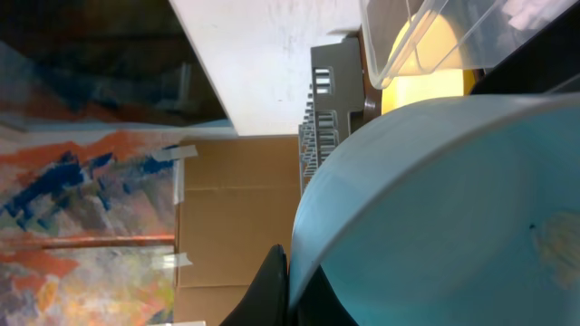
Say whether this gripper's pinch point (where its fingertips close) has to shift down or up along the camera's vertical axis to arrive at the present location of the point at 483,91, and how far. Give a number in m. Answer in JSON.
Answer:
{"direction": "up", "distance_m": 0.079}

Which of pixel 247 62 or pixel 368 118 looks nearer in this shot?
pixel 368 118

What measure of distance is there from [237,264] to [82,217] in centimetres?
61.4

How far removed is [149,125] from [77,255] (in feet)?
1.805

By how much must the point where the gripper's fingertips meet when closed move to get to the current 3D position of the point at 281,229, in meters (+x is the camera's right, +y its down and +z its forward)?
(-0.023, 0.236, 1.081)

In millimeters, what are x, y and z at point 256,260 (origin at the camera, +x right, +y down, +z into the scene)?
(-118, 385, 1144)

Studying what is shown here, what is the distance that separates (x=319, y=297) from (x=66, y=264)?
1.340 meters

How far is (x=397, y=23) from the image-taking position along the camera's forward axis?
20.9 cm

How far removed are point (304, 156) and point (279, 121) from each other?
0.171 metres

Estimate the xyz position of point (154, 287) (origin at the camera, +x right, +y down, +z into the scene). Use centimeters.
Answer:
(-49.1, 46.6, 108.0)

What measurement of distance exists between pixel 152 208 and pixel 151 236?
0.105 m

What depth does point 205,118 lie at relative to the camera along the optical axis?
1102 millimetres

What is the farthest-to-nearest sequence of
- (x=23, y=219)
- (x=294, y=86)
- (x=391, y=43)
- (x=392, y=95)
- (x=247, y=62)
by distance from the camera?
(x=23, y=219)
(x=294, y=86)
(x=247, y=62)
(x=392, y=95)
(x=391, y=43)

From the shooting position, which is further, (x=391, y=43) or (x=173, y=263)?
(x=173, y=263)

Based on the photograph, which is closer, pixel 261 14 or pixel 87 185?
pixel 261 14

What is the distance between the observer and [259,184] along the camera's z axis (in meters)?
1.203

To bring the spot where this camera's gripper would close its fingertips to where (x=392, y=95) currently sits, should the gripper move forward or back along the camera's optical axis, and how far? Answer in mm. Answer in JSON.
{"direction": "forward", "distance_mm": 292}

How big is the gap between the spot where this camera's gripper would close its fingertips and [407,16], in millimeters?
198

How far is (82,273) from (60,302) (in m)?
0.117

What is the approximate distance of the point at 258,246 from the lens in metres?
1.155

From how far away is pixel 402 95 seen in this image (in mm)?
360

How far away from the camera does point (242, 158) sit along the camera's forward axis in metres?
1.216

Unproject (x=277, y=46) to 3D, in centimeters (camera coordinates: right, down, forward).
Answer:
(-2.1, -25.2, 64.4)

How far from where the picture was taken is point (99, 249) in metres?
1.086

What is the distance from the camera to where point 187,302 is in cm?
108.6

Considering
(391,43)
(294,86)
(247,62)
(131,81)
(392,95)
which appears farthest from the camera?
(131,81)

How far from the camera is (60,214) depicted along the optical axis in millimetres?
1093
